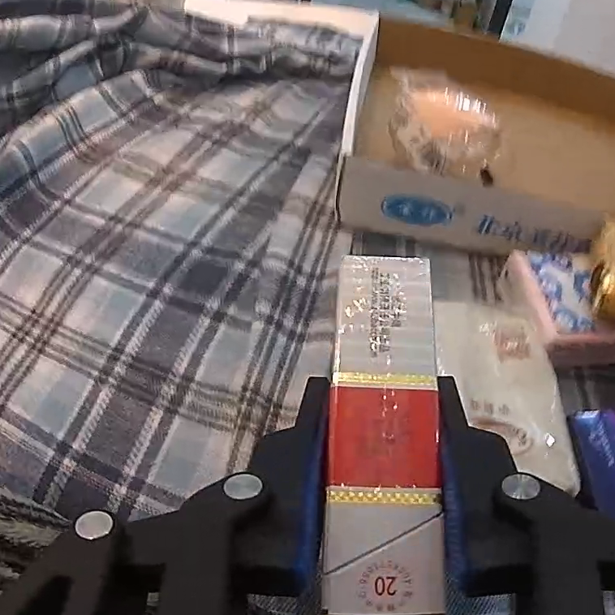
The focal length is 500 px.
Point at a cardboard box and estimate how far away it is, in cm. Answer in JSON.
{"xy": [382, 533], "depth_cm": 8.5}
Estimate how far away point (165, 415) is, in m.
0.151
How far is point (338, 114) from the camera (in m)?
0.301
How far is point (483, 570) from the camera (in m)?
0.064
